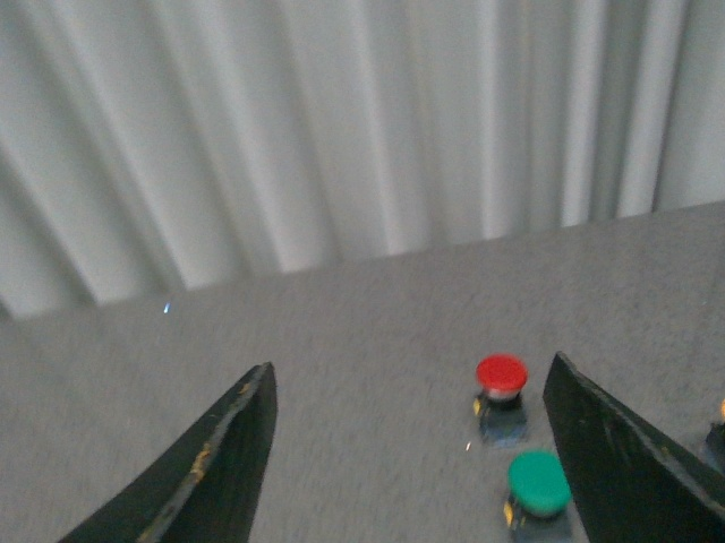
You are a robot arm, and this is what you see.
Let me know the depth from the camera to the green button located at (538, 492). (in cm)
26.4

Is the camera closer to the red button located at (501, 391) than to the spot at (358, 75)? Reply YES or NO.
YES

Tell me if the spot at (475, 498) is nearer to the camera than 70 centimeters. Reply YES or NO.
YES

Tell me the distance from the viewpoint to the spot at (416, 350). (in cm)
49.2

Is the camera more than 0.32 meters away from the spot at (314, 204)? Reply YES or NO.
YES

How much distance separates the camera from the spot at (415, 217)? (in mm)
634

